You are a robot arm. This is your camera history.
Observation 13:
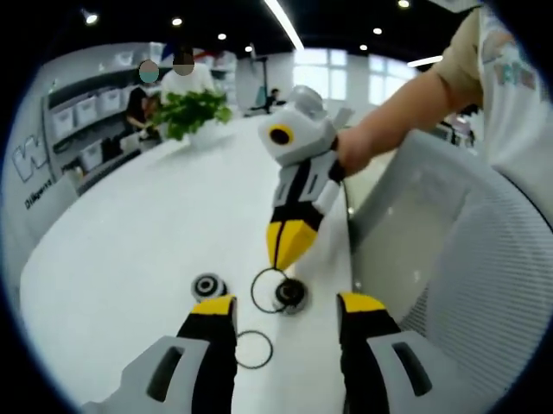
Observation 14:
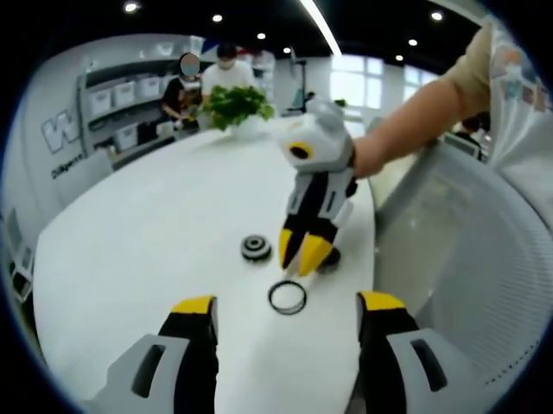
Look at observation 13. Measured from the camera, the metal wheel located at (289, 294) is 18.2 cm away.
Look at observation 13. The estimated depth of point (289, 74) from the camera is 362.1 cm.
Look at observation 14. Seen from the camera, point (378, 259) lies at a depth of 28.2 cm.
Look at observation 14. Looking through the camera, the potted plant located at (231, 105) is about 70.8 cm away.
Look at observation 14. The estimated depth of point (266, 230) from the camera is 30.2 cm.
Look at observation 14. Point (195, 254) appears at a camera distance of 25.7 cm.
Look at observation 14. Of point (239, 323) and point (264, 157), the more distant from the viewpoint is point (264, 157).
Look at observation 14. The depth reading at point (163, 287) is 20.1 cm.
